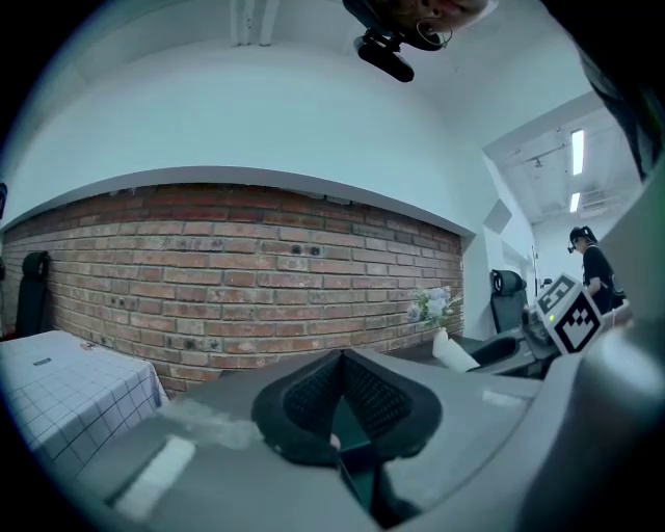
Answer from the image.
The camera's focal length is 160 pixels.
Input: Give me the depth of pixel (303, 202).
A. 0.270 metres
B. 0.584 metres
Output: B
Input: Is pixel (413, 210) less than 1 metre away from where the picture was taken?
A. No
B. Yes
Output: B
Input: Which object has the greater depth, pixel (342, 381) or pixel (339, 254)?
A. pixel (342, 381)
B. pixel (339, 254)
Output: B
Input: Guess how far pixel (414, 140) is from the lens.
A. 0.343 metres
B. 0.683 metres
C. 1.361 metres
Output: B
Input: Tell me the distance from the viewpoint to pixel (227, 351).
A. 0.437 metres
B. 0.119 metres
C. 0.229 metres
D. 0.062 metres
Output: A
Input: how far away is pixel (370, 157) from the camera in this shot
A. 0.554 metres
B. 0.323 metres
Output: A
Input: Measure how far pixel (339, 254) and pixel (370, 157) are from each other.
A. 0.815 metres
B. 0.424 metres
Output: B
